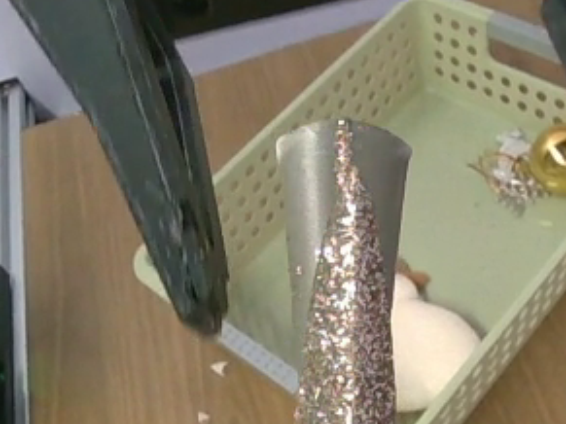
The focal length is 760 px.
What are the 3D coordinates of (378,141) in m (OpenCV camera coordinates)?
(0.014, -0.010, 0.109)

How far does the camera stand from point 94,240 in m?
0.595

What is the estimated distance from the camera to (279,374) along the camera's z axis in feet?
1.293

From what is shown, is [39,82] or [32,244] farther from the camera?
[39,82]

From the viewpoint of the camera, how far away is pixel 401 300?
473mm

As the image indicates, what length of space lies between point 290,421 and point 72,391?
154mm

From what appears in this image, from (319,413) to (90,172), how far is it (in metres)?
0.576

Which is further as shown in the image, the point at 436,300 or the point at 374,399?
the point at 436,300

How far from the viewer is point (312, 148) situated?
10.8 cm

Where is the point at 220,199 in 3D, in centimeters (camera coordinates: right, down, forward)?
(-3.9, -0.7, 49.7)

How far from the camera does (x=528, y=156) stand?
21.25 inches

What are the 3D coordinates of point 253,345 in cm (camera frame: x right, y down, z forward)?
(-1.5, 7.2, 40.6)

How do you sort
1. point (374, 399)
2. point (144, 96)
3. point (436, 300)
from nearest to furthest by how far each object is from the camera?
point (374, 399), point (144, 96), point (436, 300)

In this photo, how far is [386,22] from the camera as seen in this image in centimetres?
54.8

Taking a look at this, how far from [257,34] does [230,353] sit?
0.338 meters

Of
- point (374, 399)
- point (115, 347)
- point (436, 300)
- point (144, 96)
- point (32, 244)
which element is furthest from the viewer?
point (32, 244)

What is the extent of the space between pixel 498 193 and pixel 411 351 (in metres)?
0.150

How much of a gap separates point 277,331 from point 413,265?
0.102 metres

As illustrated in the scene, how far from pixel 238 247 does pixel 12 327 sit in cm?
17.7

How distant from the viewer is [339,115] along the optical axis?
55.0cm

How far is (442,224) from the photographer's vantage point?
1.724ft

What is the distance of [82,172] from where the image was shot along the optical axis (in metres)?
0.647

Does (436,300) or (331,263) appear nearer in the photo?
(331,263)
